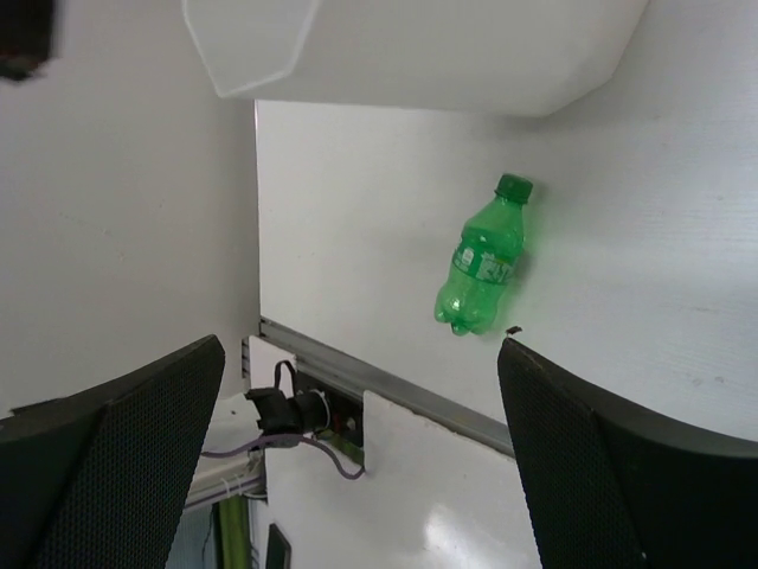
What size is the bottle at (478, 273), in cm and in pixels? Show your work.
Real size ≈ 16.1 cm
Endpoints: (456, 334), (516, 177)
Apparent size = √((516 - 456)² + (334 - 177)²) = 168 px
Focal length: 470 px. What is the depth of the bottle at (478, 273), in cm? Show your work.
Depth = focal length × real size / apparent size = 470 × 16.1 / 168 = 45.0 cm
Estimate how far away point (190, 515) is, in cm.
99.5
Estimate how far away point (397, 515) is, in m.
0.64
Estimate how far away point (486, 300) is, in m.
0.45
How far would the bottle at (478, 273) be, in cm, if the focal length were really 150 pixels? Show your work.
Depth = focal length × real size / apparent size = 150 × 16.1 / 168 = 14.4 cm
